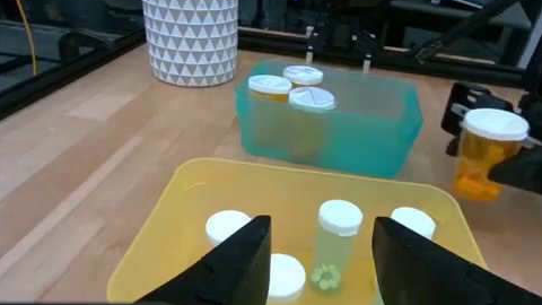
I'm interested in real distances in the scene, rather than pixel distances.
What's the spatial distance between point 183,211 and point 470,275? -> Best guess: 21 cm.
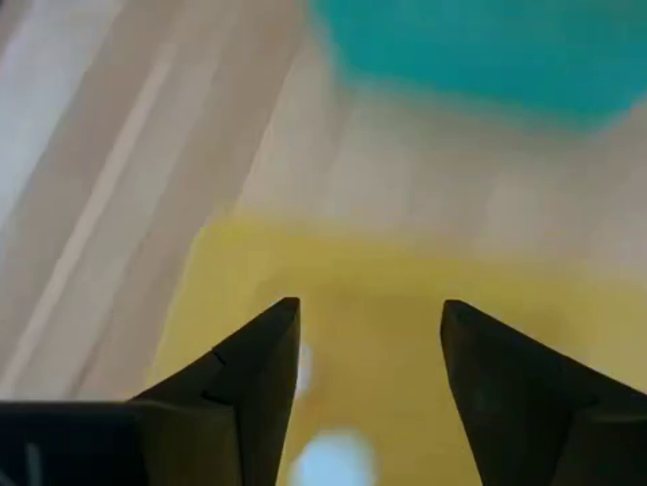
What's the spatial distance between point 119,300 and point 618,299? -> Best guess: 27 cm.
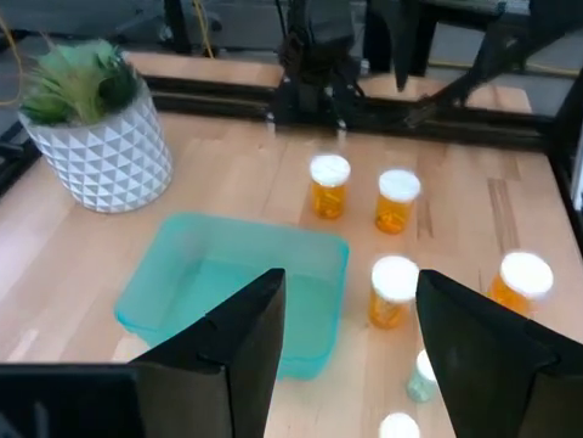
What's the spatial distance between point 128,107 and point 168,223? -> Best guess: 14 cm.
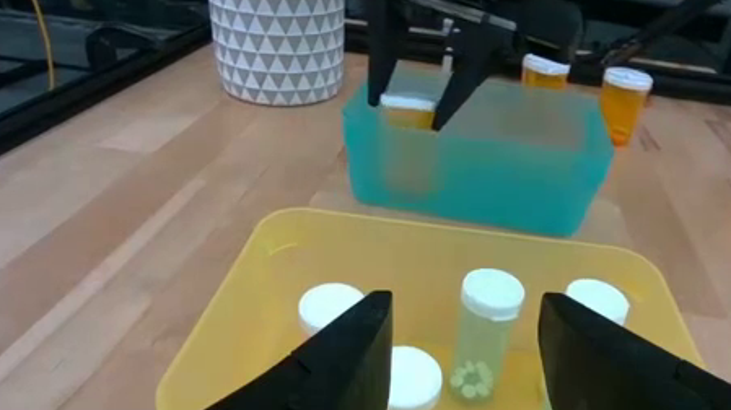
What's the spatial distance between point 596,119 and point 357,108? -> Best guess: 19 cm.
